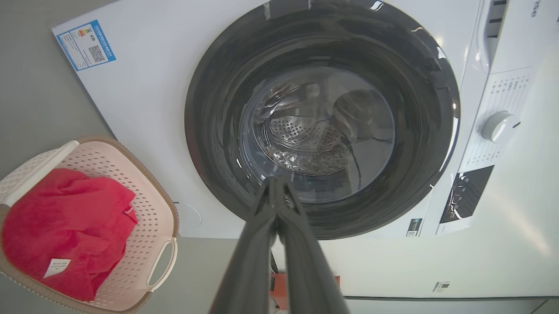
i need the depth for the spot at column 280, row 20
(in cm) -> Roughly 32.7cm from the viewpoint.
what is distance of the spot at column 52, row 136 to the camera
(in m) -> It's 0.409m away.
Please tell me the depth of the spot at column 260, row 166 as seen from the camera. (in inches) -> Its depth is about 20.9in.
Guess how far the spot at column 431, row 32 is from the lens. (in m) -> Roughly 0.339m from the viewpoint.
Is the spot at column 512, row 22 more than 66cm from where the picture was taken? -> No.
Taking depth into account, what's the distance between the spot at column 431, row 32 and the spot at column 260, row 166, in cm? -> Roughly 41.7cm in a straight line.
